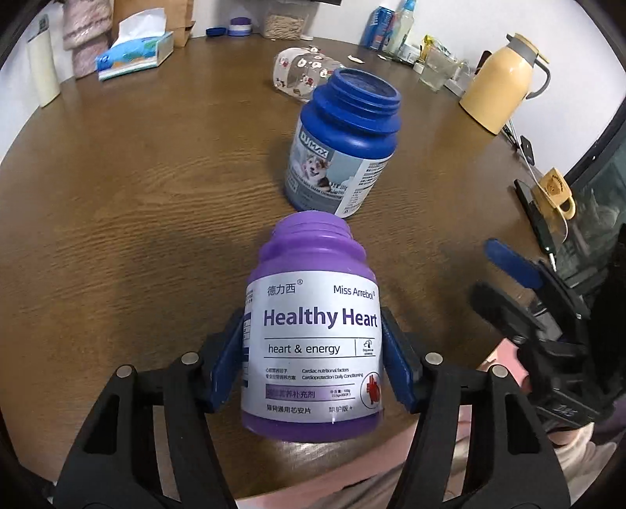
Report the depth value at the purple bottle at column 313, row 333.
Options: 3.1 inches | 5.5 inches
3.1 inches
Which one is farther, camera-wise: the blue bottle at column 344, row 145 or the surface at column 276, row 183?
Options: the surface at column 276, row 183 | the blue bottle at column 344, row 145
the surface at column 276, row 183
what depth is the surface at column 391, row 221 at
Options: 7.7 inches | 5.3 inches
7.7 inches
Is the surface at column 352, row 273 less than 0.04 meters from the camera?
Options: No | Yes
No
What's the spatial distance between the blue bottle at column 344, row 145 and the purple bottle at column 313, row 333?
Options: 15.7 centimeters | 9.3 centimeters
9.3 centimeters
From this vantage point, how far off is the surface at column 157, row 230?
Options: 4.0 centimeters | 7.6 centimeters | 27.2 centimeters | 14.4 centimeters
14.4 centimeters
